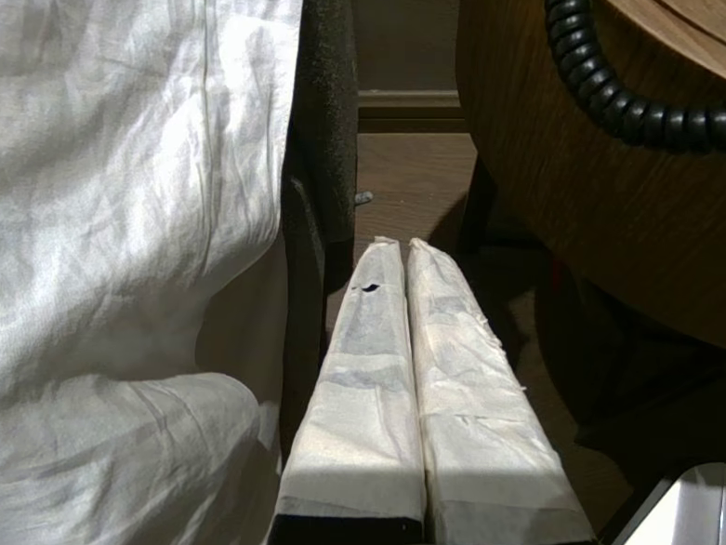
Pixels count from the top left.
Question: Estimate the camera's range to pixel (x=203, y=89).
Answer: Around 23.2 cm

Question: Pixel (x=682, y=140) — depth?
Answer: Around 19.2 cm

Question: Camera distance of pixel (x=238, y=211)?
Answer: Around 23.4 cm

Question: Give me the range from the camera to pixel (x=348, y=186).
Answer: Around 70.3 cm

